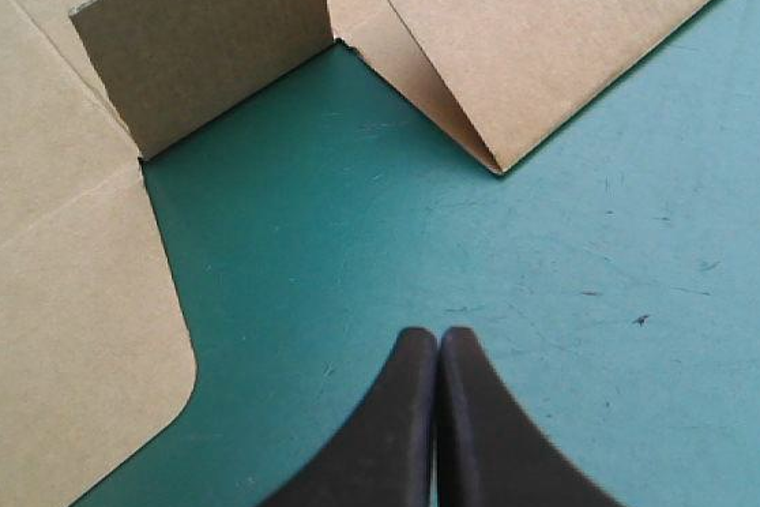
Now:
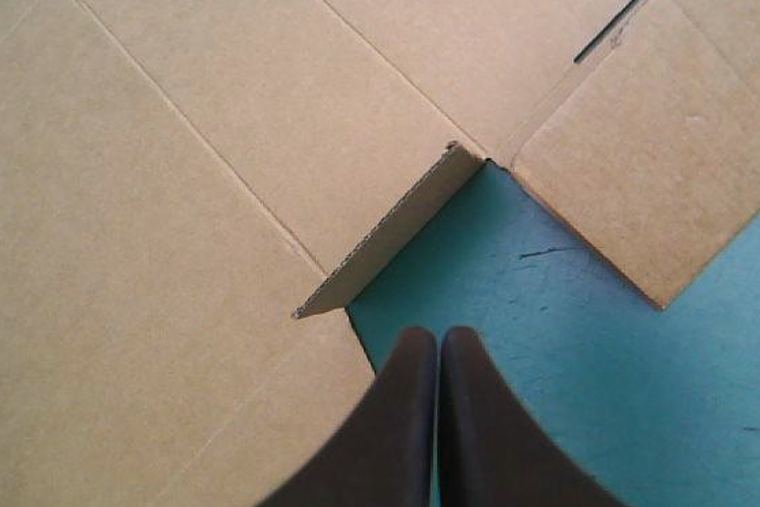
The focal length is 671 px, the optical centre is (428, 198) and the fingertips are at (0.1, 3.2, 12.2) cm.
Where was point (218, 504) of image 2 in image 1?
out of view
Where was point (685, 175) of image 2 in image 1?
[531, 23]
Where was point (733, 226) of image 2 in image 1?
[576, 96]
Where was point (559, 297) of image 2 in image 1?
[393, 166]
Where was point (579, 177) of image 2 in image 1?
out of view
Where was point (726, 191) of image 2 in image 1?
[570, 54]
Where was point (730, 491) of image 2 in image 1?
[567, 360]
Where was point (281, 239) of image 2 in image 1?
[81, 97]
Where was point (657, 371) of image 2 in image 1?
[491, 236]
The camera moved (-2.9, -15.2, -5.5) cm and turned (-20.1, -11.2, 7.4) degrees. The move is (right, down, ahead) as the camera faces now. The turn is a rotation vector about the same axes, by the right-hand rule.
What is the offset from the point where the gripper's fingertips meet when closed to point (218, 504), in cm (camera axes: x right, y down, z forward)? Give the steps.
Same point in image 1: out of view, so can't triangulate
Depth by eye ≈ 33.2 cm
Right of the camera ≈ -10.3 cm
Down from the camera ≈ 15.0 cm
Offset = (right, down, depth) − fingertips = (-10.3, 15.0, 33.2) − (0.1, 3.2, 12.2) = (-10.4, 11.8, 21.0) cm
Between the fingers? no
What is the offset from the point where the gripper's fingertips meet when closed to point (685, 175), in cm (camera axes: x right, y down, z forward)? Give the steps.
Same point in image 1: (531, 23)
Lens distortion: small
Corrected for the turn = (531, 23) rotated by (20.1, 11.2, -7.4) degrees = (658, -312)
Parallax in y = -312 − 175 = -487 px
Pixels from centre = -312 − 198 = -510 px
Depth = (focal length × move down − pixels from centre × move ahead) ÷ parallax = (671 × (-15.2) − (-510) × (-5.5)) ÷ (-487) = (-10199.2 − 2805) ÷ (-487) = -13004.2 ÷ (-487) = 26.7 cm
Right of the camera = (x − centre x) × depth ÷ focal length = (685 − 428) × 26.7 ÷ 671 = 10.2 cm
Down from the camera = (y − centre y) × depth ÷ focal length = (175 − 198) × 26.7 ÷ 671 = -0.9 cm
Offset = (right, down, depth) − fingertips = (10.2, -0.9, 26.7) − (0.1, 3.2, 12.2) = (10.1, -4.1, 14.5) cm
Between the fingers? no
